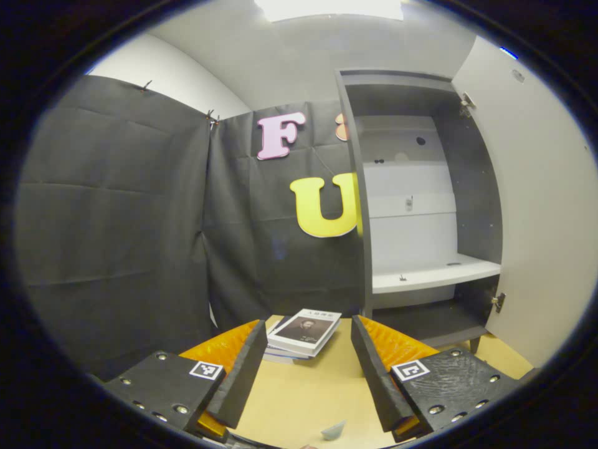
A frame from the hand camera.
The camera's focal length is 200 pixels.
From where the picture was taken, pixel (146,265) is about 36.7 cm away.
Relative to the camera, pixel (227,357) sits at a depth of 8.2 cm.
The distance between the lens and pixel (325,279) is 48.3 cm.
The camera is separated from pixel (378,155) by 35.8 cm.
